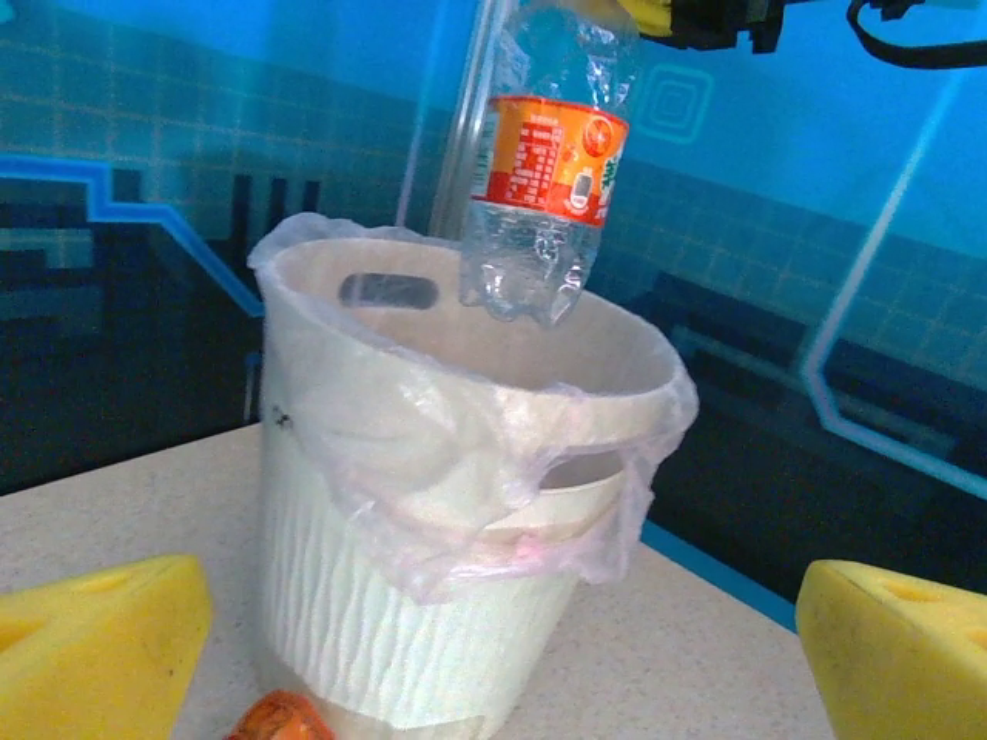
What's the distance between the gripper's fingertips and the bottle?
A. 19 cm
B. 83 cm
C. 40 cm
A.

